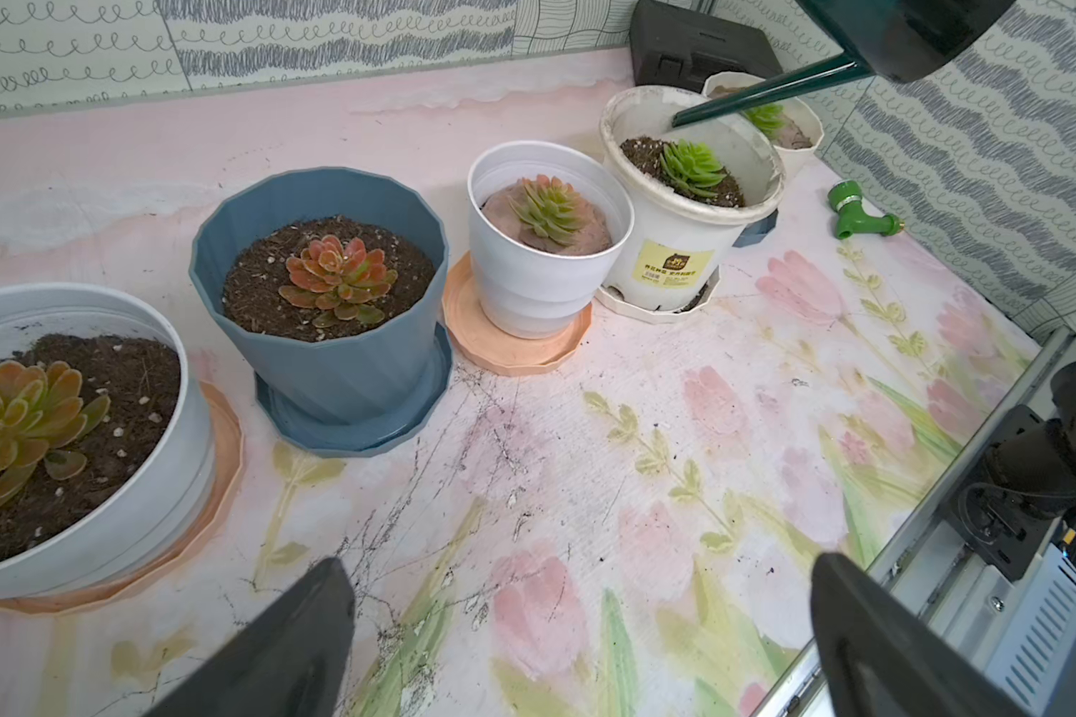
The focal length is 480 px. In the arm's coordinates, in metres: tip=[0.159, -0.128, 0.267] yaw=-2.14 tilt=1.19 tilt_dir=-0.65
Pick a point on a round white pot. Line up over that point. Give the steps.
Round white pot: at (128, 524)
Going straight down, the gripper lands at: (498, 694)
Offset right in the picture ≈ -0.176 m
Offset up in the picture ≈ 0.049 m
Picture right, in the arm's axes = (cos(yaw), sin(yaw)) = (cos(-2.14), sin(-2.14)) = (-0.539, -0.842)
Picture up, in the arm's axes = (-sin(yaw), cos(yaw)) = (0.842, -0.539)
Move = offset right * picture right + offset up * picture up = -0.176 * (-0.539, -0.842) + 0.049 * (0.842, -0.539) = (0.136, 0.122) m
Target = tip + move = (0.159, -0.128) + (0.136, 0.122) = (0.295, -0.006) m
Length of the move = sqrt(0.136^2 + 0.122^2) = 0.183 m
Lined up to begin with (within 0.02 m)? 0.183 >= 0.02, so no
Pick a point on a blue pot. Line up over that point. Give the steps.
Blue pot: at (351, 353)
Going straight down, the gripper lands at: (498, 694)
Offset right in the picture ≈ -0.101 m
Offset up in the picture ≈ 0.130 m
Picture right, in the arm's axes = (cos(yaw), sin(yaw)) = (cos(-2.14), sin(-2.14)) = (-0.539, -0.842)
Picture up, in the arm's axes = (-sin(yaw), cos(yaw)) = (0.842, -0.539)
Move = offset right * picture right + offset up * picture up = -0.101 * (-0.539, -0.842) + 0.130 * (0.842, -0.539) = (0.164, 0.015) m
Target = tip + move = (0.159, -0.128) + (0.164, 0.015) = (0.323, -0.113) m
Length of the move = sqrt(0.164^2 + 0.015^2) = 0.165 m
Lined up to begin with (within 0.02 m)? 0.165 >= 0.02, so no
